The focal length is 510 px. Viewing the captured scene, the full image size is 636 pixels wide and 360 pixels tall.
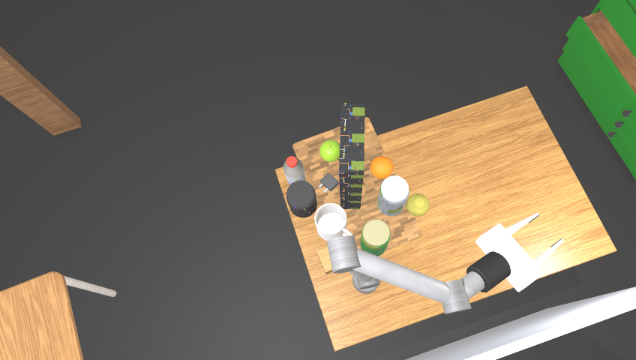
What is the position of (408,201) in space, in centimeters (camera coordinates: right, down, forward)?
(26.1, 6.2, 147.2)

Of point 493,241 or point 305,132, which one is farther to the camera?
point 305,132

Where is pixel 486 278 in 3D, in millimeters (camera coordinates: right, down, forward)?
(361, 211, 1090)

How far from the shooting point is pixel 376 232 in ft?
4.409

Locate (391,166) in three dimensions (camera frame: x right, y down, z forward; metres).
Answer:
(0.219, -0.041, 1.507)

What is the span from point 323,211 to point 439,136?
1.449 feet

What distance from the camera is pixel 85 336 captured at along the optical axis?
2.132m

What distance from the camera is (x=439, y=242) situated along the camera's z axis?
147.6 cm

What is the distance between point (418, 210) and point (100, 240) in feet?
4.944

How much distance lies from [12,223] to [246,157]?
43.32 inches

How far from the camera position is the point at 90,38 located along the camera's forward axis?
8.618ft

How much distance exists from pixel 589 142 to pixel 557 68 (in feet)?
1.296

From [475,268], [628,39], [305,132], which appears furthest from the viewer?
[305,132]

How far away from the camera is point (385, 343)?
205.9cm

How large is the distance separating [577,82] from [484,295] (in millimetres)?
1408

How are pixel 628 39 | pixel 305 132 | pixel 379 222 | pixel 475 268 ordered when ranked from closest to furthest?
pixel 475 268 → pixel 379 222 → pixel 628 39 → pixel 305 132

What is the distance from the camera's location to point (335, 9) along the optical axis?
260.6 centimetres

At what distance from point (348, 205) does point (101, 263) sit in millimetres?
1312

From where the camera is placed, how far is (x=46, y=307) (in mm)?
1719

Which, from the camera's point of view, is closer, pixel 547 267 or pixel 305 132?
pixel 547 267

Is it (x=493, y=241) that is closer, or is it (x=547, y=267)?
(x=493, y=241)

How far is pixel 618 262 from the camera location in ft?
6.944

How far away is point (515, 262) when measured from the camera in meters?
1.131
